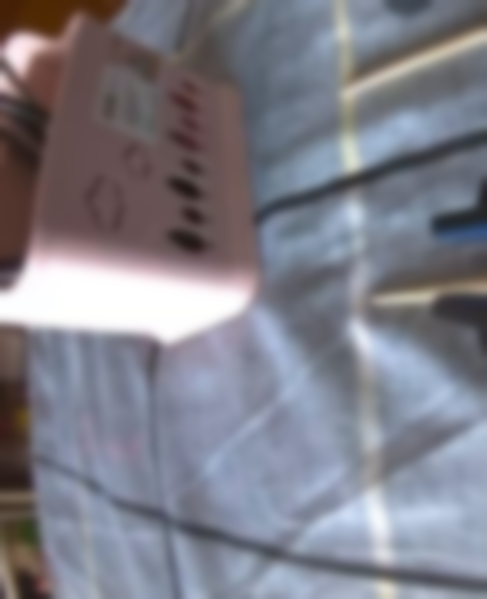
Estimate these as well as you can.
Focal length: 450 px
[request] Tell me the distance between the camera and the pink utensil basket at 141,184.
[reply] From where the picture was taken, the pink utensil basket at 141,184 is about 18.9 cm away.
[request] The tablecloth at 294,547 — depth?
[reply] The tablecloth at 294,547 appears at a camera distance of 17.7 cm.
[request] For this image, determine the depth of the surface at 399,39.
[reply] The camera sees the surface at 399,39 at a depth of 16.6 cm.
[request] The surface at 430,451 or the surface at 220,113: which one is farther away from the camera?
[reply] Comparing how far the surface at 430,451 and the surface at 220,113 are from the camera, the farther is the surface at 220,113.
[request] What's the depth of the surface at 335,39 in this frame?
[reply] From the lens, the surface at 335,39 is about 19.5 cm away.
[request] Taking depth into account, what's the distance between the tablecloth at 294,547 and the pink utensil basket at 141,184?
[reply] The distance from the tablecloth at 294,547 to the pink utensil basket at 141,184 is 17.3 cm.
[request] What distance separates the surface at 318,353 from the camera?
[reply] The estimated depth of the surface at 318,353 from the camera is 17.8 cm.
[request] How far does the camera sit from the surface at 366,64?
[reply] Seen from the camera, the surface at 366,64 lies at a depth of 17.9 cm.
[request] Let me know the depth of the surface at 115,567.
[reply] The surface at 115,567 lies at roughly 30.5 cm from the camera.
